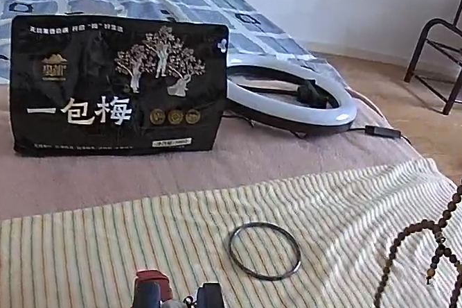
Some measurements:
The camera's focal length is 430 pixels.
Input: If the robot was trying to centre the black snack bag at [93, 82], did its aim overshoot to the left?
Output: no
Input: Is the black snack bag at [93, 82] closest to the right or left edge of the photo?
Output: left
